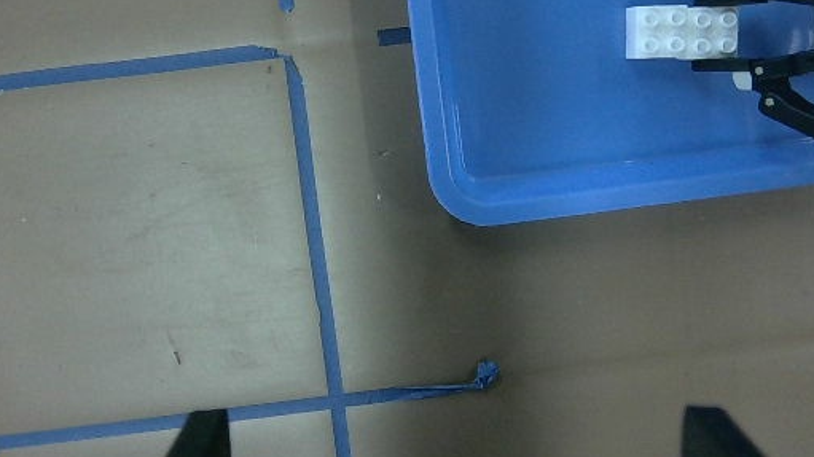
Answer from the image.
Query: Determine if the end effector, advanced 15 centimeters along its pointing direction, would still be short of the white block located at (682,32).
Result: Yes.
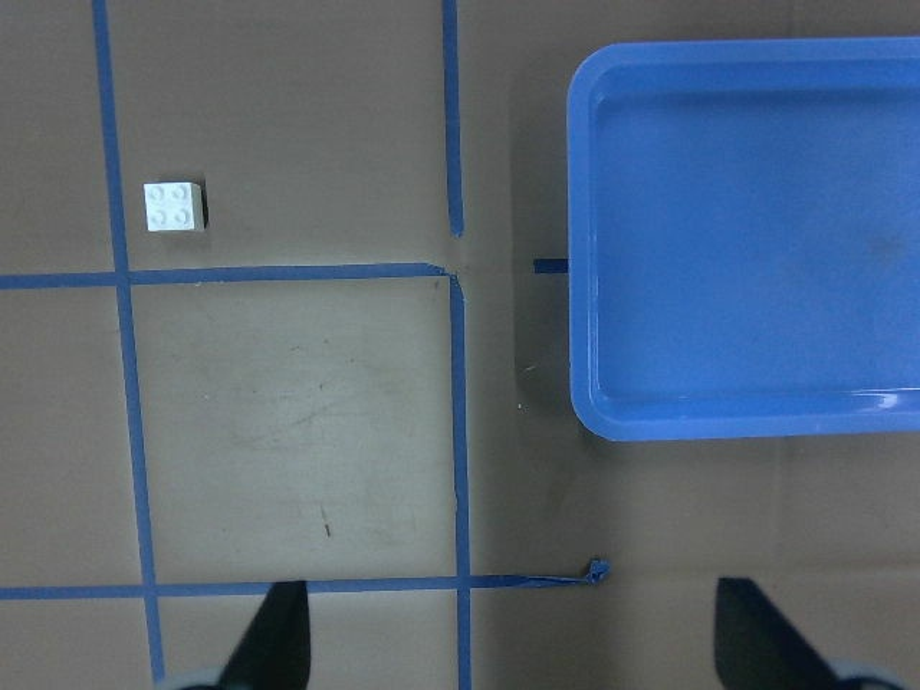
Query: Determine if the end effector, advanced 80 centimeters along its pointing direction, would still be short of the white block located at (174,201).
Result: No.
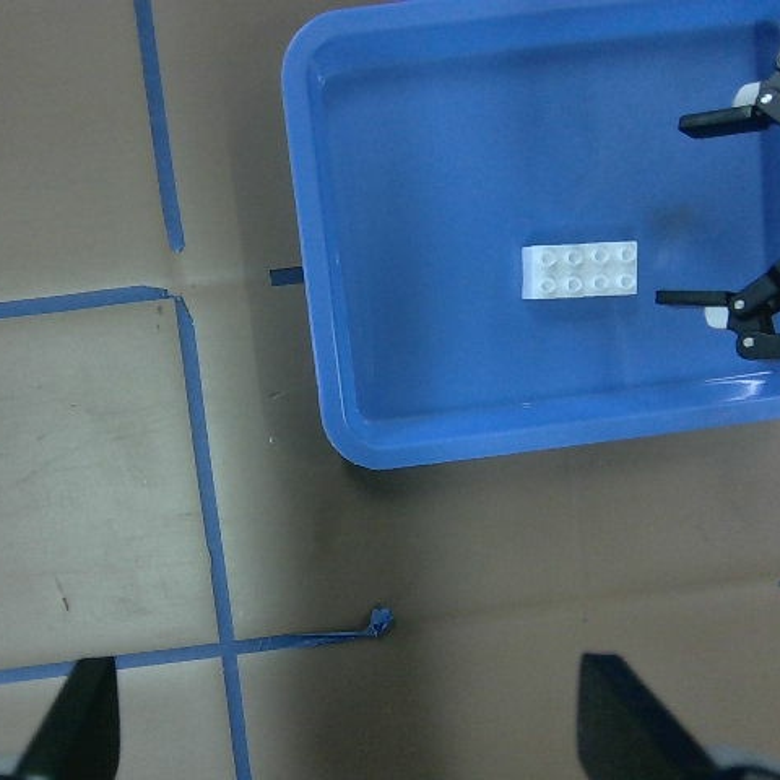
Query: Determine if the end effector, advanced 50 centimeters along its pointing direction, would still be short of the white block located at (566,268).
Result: No.
